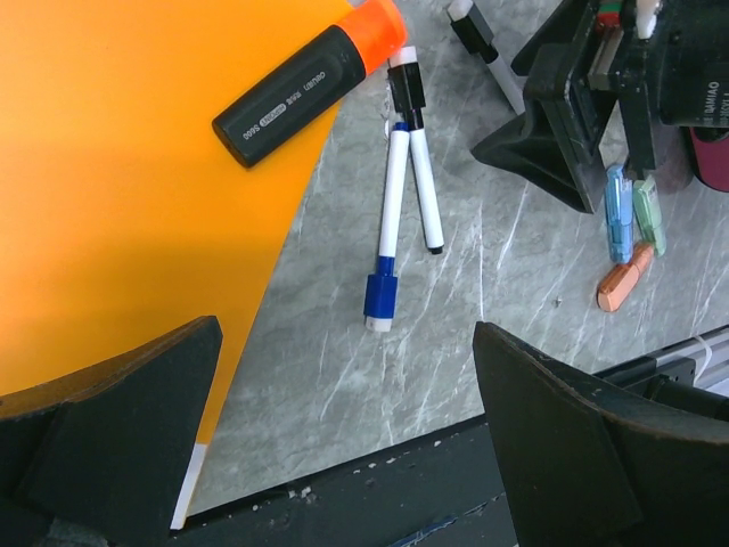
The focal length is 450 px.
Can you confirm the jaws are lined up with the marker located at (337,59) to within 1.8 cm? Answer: no
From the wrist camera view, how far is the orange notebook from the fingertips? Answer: The fingertips are 9.4 cm from the orange notebook.
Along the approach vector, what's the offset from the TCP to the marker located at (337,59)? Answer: About 11.9 cm, forward only.
